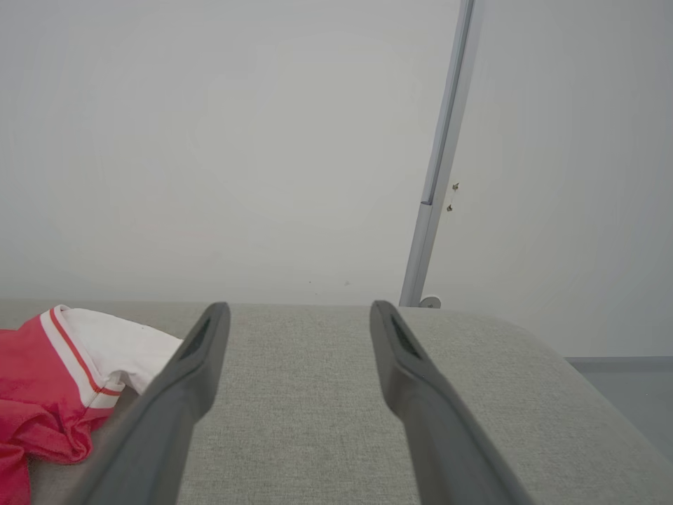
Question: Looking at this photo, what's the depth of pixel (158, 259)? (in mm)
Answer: 530 mm

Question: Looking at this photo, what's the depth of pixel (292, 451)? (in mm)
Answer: 242 mm

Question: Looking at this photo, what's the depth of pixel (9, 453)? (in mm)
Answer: 167 mm

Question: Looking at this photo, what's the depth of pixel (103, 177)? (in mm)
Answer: 462 mm

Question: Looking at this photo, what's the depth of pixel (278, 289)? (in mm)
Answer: 596 mm

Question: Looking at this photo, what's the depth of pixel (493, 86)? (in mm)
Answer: 551 mm

